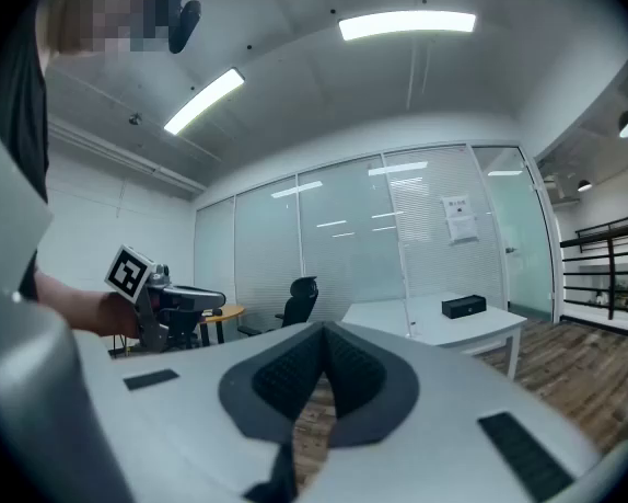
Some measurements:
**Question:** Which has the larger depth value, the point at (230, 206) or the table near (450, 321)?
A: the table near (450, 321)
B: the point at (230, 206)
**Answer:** B

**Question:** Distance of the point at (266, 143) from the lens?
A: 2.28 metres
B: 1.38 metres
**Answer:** A

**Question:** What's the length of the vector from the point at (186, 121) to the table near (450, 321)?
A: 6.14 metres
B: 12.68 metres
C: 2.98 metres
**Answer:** C

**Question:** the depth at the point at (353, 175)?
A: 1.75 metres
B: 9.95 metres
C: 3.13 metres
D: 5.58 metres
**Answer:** A

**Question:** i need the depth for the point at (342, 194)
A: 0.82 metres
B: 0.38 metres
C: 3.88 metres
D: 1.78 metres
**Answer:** D

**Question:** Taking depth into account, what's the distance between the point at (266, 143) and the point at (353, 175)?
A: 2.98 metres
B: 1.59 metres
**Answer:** B

